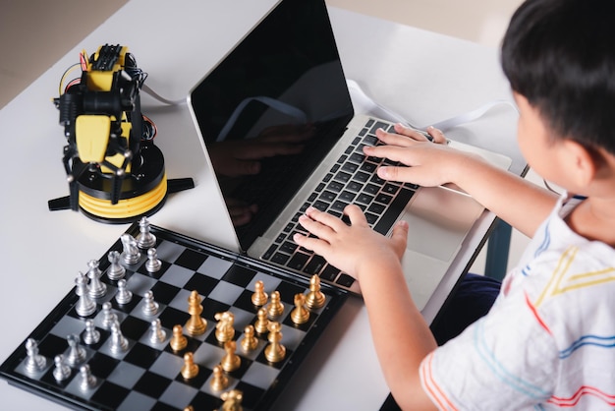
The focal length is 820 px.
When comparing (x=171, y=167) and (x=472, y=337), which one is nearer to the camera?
(x=472, y=337)

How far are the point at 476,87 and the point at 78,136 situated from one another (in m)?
0.82

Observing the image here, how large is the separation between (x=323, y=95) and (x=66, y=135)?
18.4 inches

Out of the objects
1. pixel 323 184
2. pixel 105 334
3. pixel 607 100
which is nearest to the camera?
pixel 607 100

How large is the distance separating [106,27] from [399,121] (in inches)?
26.3

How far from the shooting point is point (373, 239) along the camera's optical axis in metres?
1.23

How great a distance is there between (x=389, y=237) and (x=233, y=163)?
27 cm

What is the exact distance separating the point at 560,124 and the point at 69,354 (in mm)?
673

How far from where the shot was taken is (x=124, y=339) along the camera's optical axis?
1.08 meters

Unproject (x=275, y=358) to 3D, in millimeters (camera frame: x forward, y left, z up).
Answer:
(1060, 41, -196)

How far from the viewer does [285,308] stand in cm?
114

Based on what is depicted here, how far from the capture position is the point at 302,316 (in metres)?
1.12

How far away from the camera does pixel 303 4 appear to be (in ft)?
4.49

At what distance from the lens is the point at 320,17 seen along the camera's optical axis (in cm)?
142

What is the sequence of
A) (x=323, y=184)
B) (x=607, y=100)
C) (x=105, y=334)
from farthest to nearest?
(x=323, y=184) > (x=105, y=334) > (x=607, y=100)

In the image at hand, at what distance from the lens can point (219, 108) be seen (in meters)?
1.19

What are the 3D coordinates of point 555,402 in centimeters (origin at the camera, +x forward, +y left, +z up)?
(104, -31, -25)

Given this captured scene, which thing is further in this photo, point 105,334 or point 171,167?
point 171,167

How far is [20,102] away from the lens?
155cm

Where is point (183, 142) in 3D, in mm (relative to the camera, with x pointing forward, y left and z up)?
(1482, 224, 114)

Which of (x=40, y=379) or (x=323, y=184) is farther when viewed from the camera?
(x=323, y=184)

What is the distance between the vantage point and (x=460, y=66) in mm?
1668

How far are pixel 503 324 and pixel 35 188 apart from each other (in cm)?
81
